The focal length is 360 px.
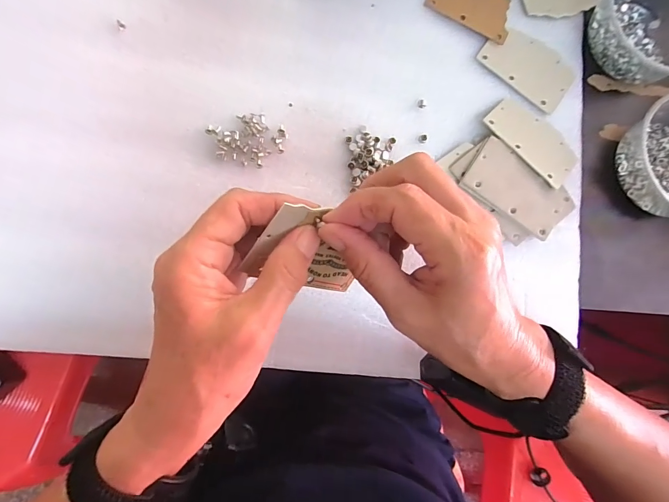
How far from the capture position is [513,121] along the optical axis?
12.43 inches

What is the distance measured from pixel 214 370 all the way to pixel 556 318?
275 mm

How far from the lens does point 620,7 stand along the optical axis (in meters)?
0.348

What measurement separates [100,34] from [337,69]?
7.29 inches

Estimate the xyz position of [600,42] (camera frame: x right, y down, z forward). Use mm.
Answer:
(246, -192, 335)

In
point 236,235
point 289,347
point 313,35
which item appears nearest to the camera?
point 236,235

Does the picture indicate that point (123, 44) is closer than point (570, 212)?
Yes

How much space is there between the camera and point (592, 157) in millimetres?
345

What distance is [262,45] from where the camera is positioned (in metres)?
0.304

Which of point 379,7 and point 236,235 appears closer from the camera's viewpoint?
point 236,235

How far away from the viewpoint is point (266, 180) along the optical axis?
28.7 cm

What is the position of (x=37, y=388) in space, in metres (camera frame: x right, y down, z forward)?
(-0.417, 0.193, 0.510)

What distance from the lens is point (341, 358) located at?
27.9 cm

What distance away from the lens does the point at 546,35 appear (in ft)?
1.109

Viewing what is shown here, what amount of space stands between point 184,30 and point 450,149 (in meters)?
0.239

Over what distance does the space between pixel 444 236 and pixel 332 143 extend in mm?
163

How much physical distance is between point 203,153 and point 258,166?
0.043 m

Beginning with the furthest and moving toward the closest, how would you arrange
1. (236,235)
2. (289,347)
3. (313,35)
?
(313,35), (289,347), (236,235)

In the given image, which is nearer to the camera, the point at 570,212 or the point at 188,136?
the point at 188,136

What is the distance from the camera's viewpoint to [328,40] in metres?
0.314

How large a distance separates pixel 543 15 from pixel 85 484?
488mm

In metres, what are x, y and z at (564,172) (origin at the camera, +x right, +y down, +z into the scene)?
(0.199, -0.067, 0.314)

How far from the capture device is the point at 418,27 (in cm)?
32.3
